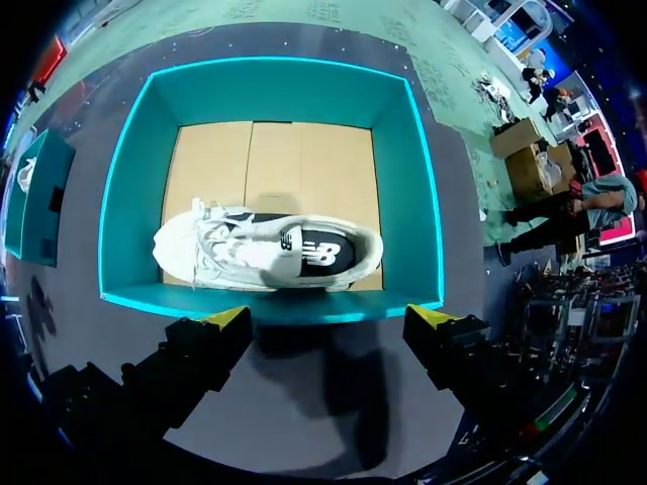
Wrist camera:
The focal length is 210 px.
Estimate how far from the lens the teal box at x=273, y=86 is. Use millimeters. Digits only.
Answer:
243
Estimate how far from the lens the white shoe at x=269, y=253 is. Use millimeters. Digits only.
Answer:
210
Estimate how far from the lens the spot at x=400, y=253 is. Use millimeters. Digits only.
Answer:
274
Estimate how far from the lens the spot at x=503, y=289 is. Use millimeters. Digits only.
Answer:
1362
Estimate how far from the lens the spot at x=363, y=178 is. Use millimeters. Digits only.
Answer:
341
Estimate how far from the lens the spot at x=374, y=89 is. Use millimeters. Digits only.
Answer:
254
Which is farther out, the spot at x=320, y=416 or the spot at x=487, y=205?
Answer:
spot at x=487, y=205
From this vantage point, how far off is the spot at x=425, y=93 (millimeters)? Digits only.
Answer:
1470
